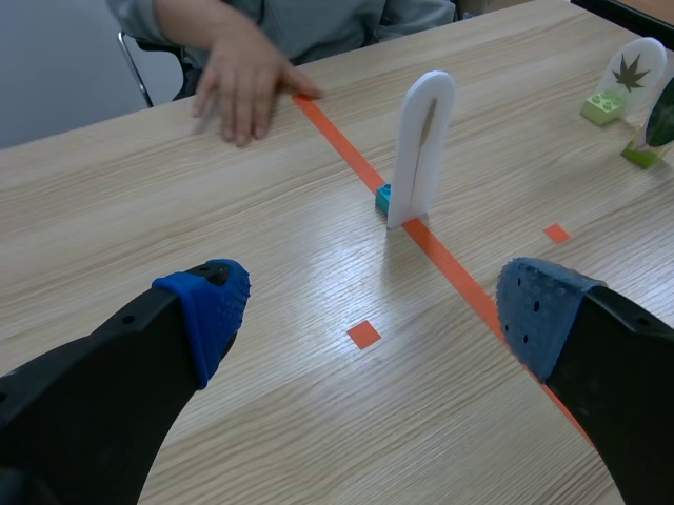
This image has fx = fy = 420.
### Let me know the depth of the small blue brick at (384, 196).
38.4 cm

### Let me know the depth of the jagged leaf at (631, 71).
46.7 cm

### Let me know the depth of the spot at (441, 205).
40.6 cm

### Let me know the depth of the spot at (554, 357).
9.7 cm

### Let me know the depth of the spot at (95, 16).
93.6 cm

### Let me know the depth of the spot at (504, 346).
32.0 cm

